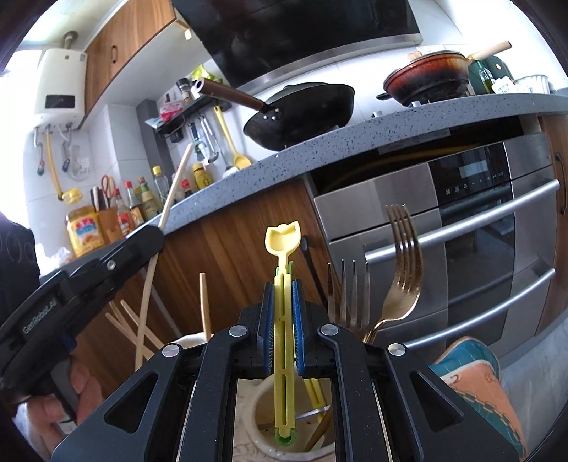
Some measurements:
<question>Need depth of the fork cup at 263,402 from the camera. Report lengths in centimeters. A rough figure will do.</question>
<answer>12 cm</answer>
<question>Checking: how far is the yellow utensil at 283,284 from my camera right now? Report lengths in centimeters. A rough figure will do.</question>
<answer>12 cm</answer>
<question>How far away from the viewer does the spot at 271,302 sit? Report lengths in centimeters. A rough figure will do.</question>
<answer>10 cm</answer>
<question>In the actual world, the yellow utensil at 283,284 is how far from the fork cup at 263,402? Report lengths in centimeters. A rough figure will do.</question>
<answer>9 cm</answer>
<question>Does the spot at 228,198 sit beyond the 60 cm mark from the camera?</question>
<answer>no</answer>
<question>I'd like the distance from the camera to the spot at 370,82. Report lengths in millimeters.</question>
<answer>696 mm</answer>
